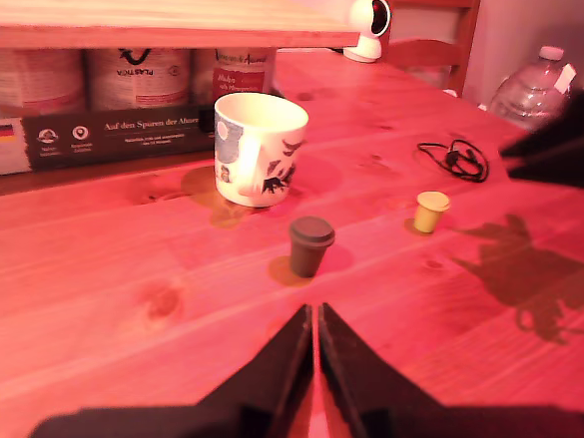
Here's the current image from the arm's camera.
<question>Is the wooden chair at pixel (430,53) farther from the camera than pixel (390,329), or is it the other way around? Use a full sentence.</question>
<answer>In terms of distance to the camera, between the wooden chair at pixel (430,53) and pixel (390,329) the larger belongs to the wooden chair at pixel (430,53).</answer>
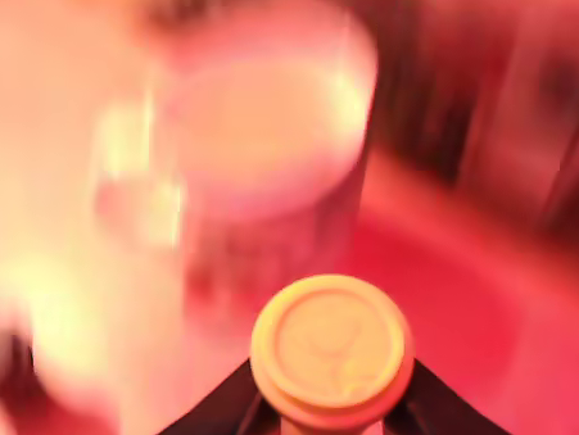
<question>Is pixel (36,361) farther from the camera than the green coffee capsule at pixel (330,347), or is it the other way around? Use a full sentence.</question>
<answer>In terms of distance to the camera, between pixel (36,361) and the green coffee capsule at pixel (330,347) the larger belongs to pixel (36,361).</answer>
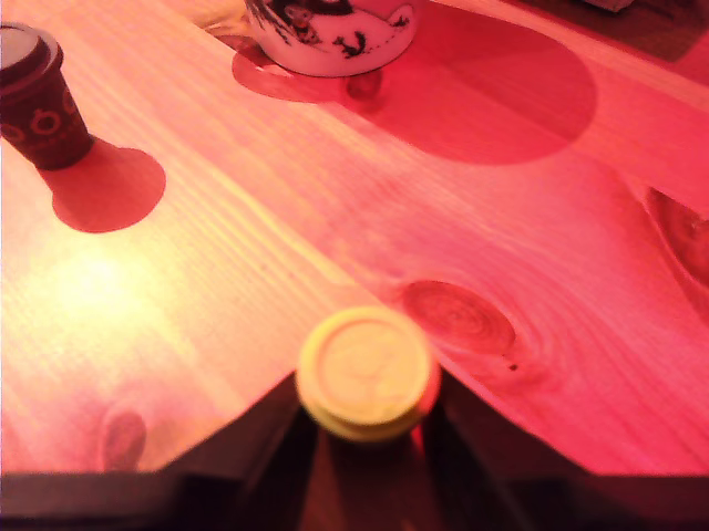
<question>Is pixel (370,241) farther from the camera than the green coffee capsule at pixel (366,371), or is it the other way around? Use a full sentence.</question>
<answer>In terms of distance to the camera, between pixel (370,241) and the green coffee capsule at pixel (366,371) the larger belongs to pixel (370,241).</answer>
